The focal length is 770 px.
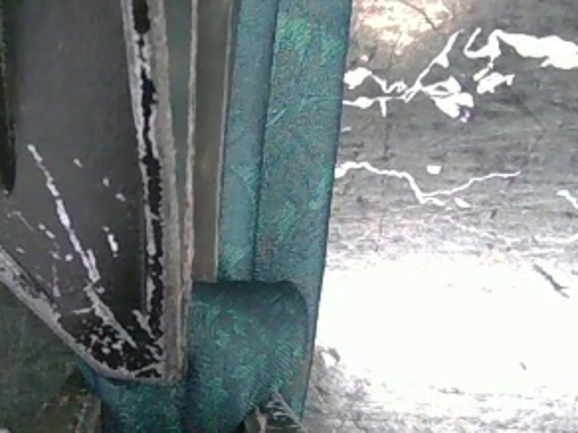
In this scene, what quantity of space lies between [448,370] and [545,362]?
19 mm

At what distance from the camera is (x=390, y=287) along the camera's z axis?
158 mm

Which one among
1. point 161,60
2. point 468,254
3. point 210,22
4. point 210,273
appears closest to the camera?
point 161,60

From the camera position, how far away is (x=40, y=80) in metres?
0.090

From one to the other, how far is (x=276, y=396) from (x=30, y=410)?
5.9cm

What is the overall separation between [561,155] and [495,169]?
0.044 feet

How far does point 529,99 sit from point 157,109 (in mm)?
101

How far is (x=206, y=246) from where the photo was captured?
13.1 cm

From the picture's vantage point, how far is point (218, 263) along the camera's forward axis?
0.147 m

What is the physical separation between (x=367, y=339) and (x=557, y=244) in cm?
4.2

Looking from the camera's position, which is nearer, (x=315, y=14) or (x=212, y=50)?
(x=212, y=50)

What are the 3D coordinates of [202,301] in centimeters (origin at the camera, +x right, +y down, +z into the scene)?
(-1.4, 1.3, 12.1)

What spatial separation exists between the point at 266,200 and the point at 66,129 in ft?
0.209

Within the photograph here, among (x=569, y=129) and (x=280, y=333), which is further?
(x=569, y=129)

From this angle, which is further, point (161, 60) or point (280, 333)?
point (280, 333)

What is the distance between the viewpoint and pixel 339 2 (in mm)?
165

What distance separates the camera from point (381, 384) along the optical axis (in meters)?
0.154

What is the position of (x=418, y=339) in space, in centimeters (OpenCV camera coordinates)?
(2.5, 2.5, 15.6)

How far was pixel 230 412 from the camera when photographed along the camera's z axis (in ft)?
0.382

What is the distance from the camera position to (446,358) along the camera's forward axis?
0.509ft

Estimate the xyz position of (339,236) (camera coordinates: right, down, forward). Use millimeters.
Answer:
(10, 4, 160)

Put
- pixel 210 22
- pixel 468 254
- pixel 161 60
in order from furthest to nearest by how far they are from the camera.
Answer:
1. pixel 468 254
2. pixel 210 22
3. pixel 161 60

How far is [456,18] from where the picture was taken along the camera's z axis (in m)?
0.170
